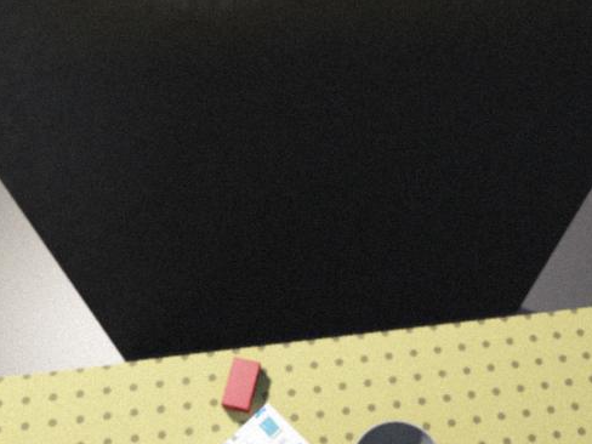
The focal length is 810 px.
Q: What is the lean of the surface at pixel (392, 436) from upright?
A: 28 deg
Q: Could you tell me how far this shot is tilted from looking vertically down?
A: 28 deg
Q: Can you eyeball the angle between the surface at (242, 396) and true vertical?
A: 90 deg
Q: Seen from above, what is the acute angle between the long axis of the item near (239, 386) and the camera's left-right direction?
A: 77 deg
